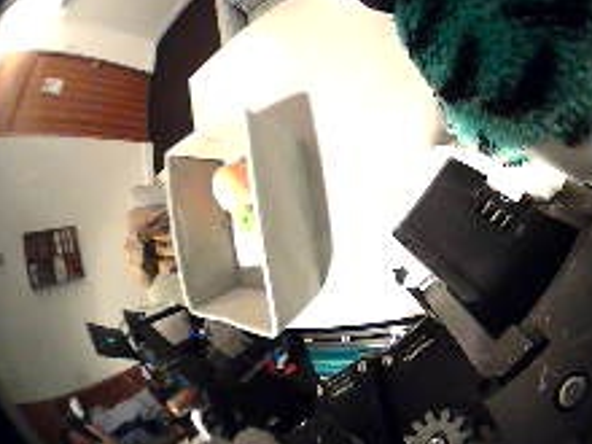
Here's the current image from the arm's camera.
Operator: Give me the range from the camera to the surface at (176, 281). I need it in cm.
Robot: Roughly 99.9 cm.
Operator: How much extra depth does the surface at (345, 103) have over the surface at (248, 149)? I need it in cm.
Robot: by 8.0 cm
Operator: Depth order question: does the surface at (248, 340) come after the surface at (173, 203) going away from the camera? (Y/N)
Robot: Y.
